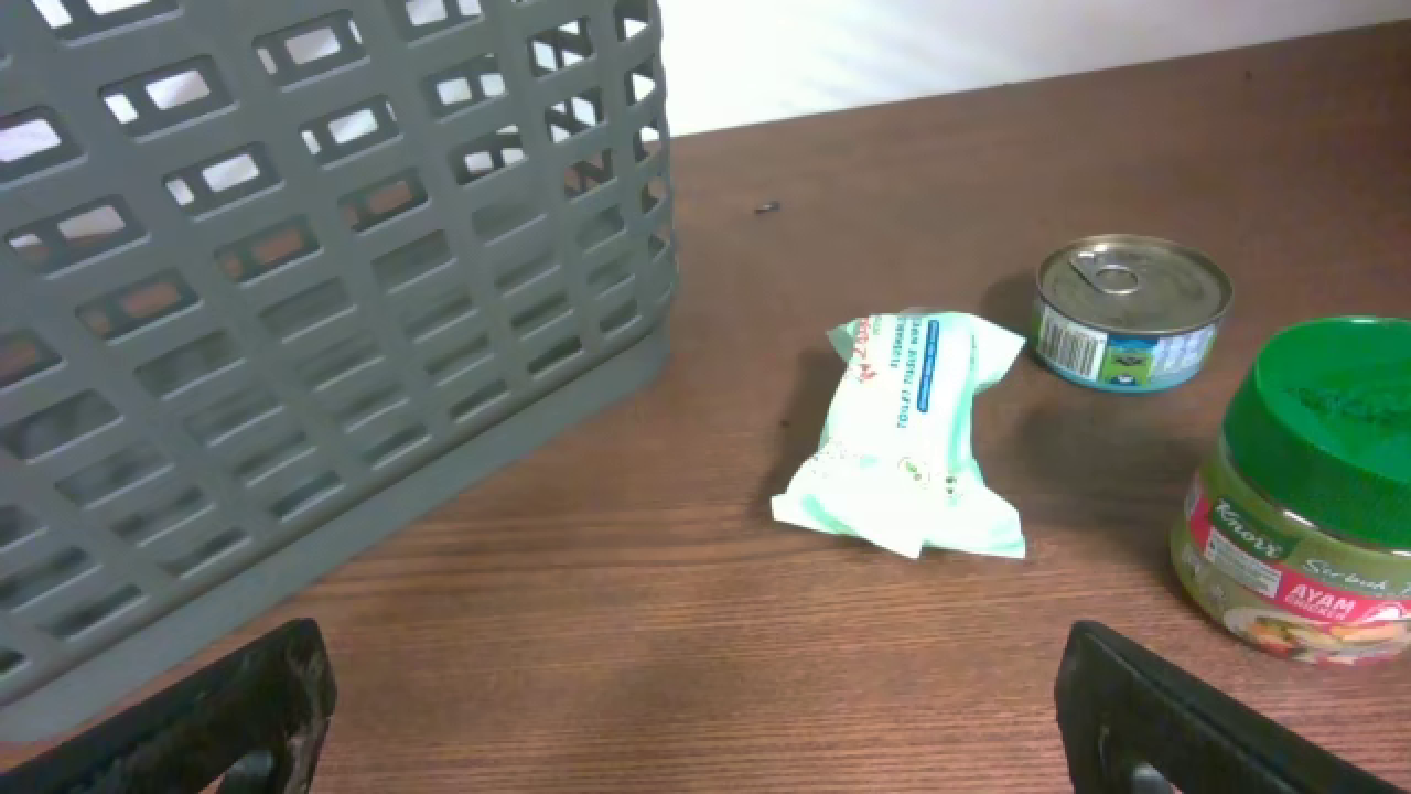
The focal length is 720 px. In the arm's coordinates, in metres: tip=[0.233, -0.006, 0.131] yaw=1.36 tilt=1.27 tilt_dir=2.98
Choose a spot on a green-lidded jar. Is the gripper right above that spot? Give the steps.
Green-lidded jar: pixel (1290, 537)
Spot straight below the gripper: below the picture
Offset right in the picture ≈ 0.142 m
Offset up in the picture ≈ 0.066 m
Picture right, in the arm's axes = (cos(yaw), sin(yaw)) = (cos(1.36), sin(1.36)) = (0.209, 0.978)
Picture up, in the arm's axes = (-sin(yaw), cos(yaw)) = (-0.978, 0.209)
Move = offset right * picture right + offset up * picture up = 0.142 * (0.209, 0.978) + 0.066 * (-0.978, 0.209) = (-0.035, 0.153) m
Goal = tip + move = (0.233, -0.006) + (-0.035, 0.153) = (0.198, 0.147) m
Length of the move = sqrt((-0.035)^2 + 0.153^2) = 0.157 m
Lined up (within 0.02 m)? 0.157 >= 0.02, so no
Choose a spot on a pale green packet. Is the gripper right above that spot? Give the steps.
Pale green packet: pixel (889, 488)
Spot straight below the gripper: below the picture
Offset right in the picture ≈ 0.048 m
Offset up in the picture ≈ 0.115 m
Picture right, in the arm's axes = (cos(yaw), sin(yaw)) = (cos(1.36), sin(1.36)) = (0.209, 0.978)
Picture up, in the arm's axes = (-sin(yaw), cos(yaw)) = (-0.978, 0.209)
Move = offset right * picture right + offset up * picture up = 0.048 * (0.209, 0.978) + 0.115 * (-0.978, 0.209) = (-0.102, 0.071) m
Goal = tip + move = (0.233, -0.006) + (-0.102, 0.071) = (0.131, 0.065) m
Length of the move = sqrt((-0.102)^2 + 0.071^2) = 0.124 m
Lined up (within 0.02 m)? 0.124 >= 0.02, so no
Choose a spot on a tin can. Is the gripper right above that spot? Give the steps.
Tin can: pixel (1134, 290)
Spot straight below the gripper: below the picture
Offset right in the picture ≈ 0.172 m
Offset up in the picture ≈ 0.214 m
Picture right, in the arm's axes = (cos(yaw), sin(yaw)) = (cos(1.36), sin(1.36)) = (0.209, 0.978)
Picture up, in the arm's axes = (-sin(yaw), cos(yaw)) = (-0.978, 0.209)
Move = offset right * picture right + offset up * picture up = 0.172 * (0.209, 0.978) + 0.214 * (-0.978, 0.209) = (-0.173, 0.213) m
Goal = tip + move = (0.233, -0.006) + (-0.173, 0.213) = (0.060, 0.207) m
Length of the move = sqrt((-0.173)^2 + 0.213^2) = 0.274 m
Lined up (within 0.02 m)? 0.274 >= 0.02, so no
